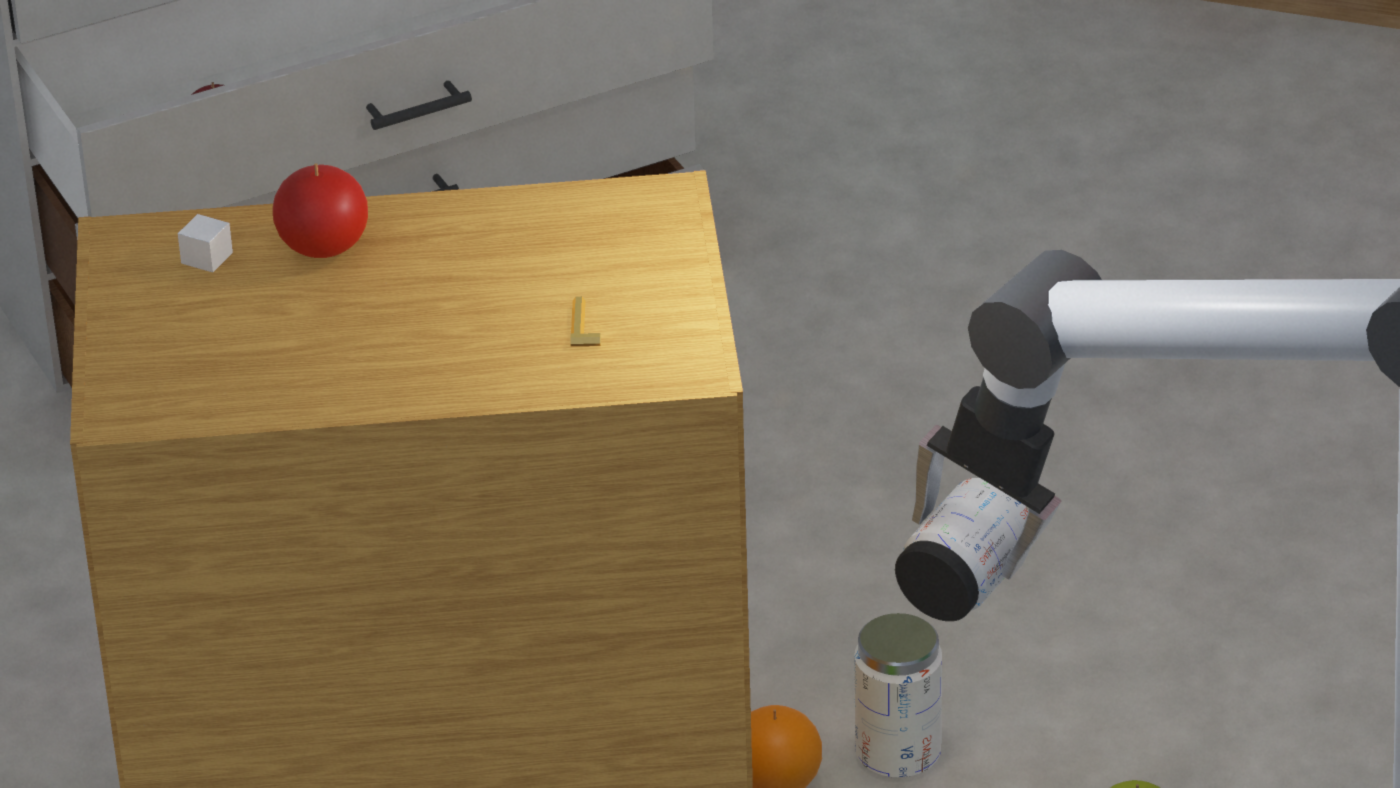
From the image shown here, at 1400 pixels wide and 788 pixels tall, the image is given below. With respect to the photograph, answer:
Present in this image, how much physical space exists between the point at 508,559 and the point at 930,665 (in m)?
0.624

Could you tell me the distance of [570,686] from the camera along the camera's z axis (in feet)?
11.094

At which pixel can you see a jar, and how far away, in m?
[898, 695], 3.799 m

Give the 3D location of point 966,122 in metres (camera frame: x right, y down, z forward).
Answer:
(0.291, -0.297, 4.704)

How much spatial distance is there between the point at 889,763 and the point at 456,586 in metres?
0.672

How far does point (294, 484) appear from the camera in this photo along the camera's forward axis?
323.5 centimetres

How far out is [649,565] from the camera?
10.876ft

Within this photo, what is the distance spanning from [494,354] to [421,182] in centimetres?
102.0

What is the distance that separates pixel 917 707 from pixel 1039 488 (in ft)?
1.329

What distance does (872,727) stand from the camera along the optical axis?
3833mm

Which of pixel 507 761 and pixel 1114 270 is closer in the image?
pixel 507 761

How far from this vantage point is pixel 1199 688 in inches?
155.59

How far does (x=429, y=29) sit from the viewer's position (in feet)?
13.512

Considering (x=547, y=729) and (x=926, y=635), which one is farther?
(x=926, y=635)

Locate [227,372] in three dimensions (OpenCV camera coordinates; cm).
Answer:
(-35.8, -1.6, 326.3)

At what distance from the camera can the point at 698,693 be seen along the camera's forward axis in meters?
3.399

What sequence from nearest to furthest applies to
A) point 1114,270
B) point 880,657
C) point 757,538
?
1. point 880,657
2. point 757,538
3. point 1114,270

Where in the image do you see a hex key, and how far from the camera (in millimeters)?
(579, 326), 3283 millimeters

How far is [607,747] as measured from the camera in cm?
342.4
